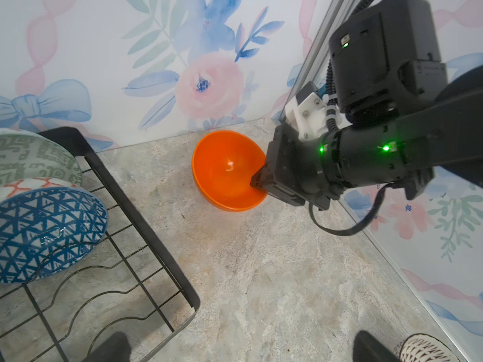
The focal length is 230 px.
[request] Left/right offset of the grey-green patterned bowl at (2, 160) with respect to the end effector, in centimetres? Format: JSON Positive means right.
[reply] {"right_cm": -25.4}
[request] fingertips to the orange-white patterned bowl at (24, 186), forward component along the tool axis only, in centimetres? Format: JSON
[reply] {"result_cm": 13.2}
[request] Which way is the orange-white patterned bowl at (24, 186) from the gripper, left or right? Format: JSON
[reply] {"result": "left"}
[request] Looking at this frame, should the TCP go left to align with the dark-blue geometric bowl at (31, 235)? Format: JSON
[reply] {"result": true}
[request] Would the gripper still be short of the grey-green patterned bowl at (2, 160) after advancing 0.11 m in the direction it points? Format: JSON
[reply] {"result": true}
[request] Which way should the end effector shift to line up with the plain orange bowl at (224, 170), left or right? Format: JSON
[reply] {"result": "left"}
